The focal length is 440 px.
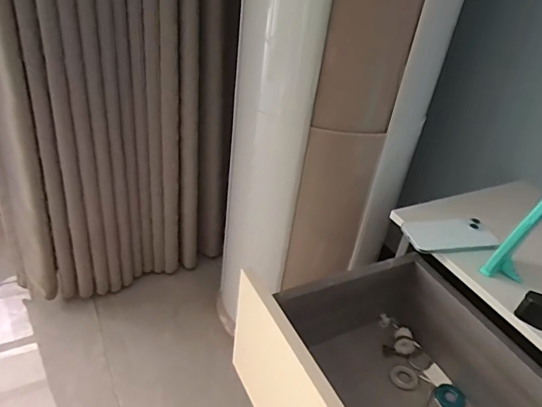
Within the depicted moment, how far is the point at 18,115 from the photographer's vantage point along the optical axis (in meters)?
0.82

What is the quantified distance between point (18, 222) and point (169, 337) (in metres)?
0.43

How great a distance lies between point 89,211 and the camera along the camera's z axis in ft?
3.19

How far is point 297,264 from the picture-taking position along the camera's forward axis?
88.6 centimetres

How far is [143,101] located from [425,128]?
0.57 meters

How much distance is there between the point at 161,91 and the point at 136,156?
0.15 metres

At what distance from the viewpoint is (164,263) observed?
1.16m

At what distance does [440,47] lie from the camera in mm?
740

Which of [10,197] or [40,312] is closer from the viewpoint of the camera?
[10,197]

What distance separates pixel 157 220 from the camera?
109.8 cm

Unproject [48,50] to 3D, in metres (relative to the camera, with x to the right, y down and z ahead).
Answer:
(-0.382, -0.262, 0.759)

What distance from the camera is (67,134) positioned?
849mm

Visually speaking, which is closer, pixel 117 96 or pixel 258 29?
pixel 258 29

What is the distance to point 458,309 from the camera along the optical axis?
66.7 centimetres

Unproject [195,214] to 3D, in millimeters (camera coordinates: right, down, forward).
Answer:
(-196, 29, 1142)

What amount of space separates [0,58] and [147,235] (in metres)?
0.50

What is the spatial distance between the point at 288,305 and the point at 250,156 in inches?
13.16

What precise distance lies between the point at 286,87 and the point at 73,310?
2.395 ft

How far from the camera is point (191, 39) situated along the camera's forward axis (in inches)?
35.20

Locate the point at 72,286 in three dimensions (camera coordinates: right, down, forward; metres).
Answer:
(-0.475, 0.199, 1.045)

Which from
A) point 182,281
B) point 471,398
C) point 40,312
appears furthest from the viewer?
point 182,281

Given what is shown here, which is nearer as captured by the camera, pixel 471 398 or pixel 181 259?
pixel 471 398

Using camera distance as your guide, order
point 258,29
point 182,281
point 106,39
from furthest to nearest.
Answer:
point 182,281 → point 106,39 → point 258,29
